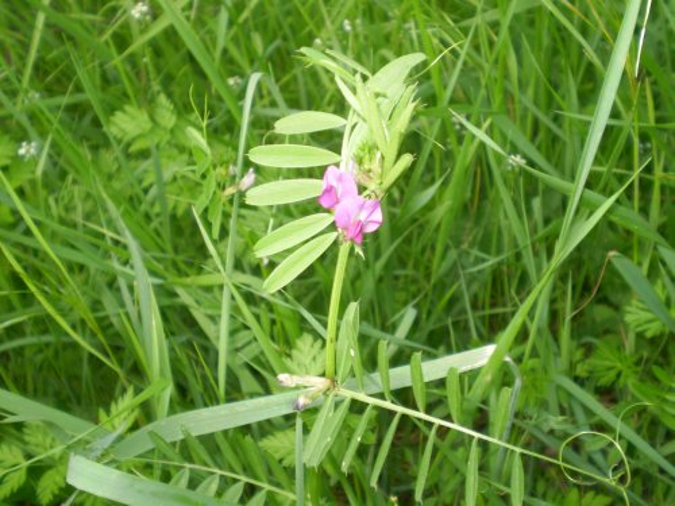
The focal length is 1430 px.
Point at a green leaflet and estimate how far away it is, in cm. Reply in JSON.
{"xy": [292, 155], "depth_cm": 40.1}
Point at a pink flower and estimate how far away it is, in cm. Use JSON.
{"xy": [358, 217], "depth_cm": 38.5}
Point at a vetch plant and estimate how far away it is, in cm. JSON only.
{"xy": [342, 180], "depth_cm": 38.2}
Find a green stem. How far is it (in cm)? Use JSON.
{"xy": [335, 309], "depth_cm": 41.2}
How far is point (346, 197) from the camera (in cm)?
38.3
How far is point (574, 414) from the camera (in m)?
0.569
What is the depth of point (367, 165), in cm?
38.2
